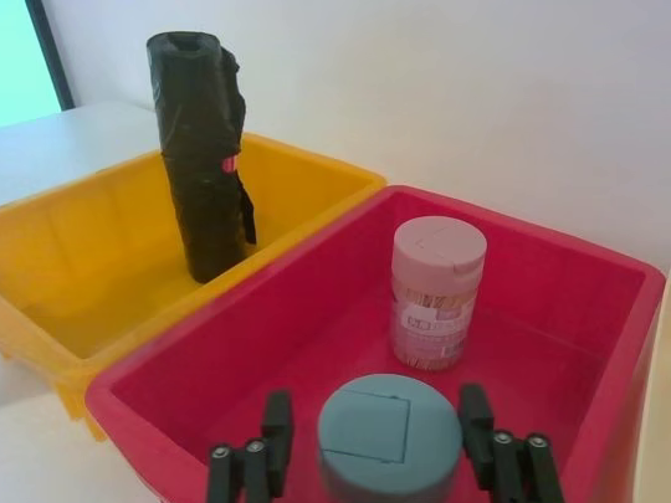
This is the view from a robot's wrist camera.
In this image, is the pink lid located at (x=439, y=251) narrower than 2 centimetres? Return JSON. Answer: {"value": false}
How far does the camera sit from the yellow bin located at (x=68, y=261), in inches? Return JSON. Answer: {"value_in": 13.6}
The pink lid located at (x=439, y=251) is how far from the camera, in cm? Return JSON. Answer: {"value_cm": 25.3}
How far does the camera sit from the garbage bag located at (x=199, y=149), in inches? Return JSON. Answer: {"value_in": 11.6}
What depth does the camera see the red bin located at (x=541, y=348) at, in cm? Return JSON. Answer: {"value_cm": 30.9}
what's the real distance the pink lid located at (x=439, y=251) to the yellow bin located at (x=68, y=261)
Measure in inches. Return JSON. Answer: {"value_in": 10.4}
